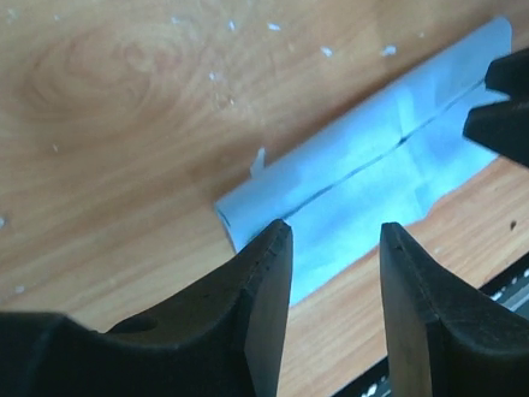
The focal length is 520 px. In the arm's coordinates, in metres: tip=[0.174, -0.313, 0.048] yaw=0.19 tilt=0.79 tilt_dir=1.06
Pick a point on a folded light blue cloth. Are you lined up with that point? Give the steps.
Folded light blue cloth: pixel (358, 170)
Where the gripper would land if lowered straight down: (279, 191)
Gap right in the picture ≈ 0.032 m
Gap up in the picture ≈ 0.002 m
Picture right, in the arm's axes = (cos(yaw), sin(yaw)) = (cos(0.19), sin(0.19)) = (0.982, 0.189)
Picture up, in the arm's axes = (-sin(yaw), cos(yaw)) = (-0.189, 0.982)
Move = gap right × picture right + gap up × picture up = 0.032 × (0.982, 0.189) + 0.002 × (-0.189, 0.982) = (0.031, 0.008) m
New position = tip + move = (0.174, -0.313) + (0.031, 0.008) = (0.205, -0.305) m
Distance to move = √(0.031² + 0.008²) = 0.032 m
Lined up (within 0.02 m)? 0.032 ≥ 0.02, so no
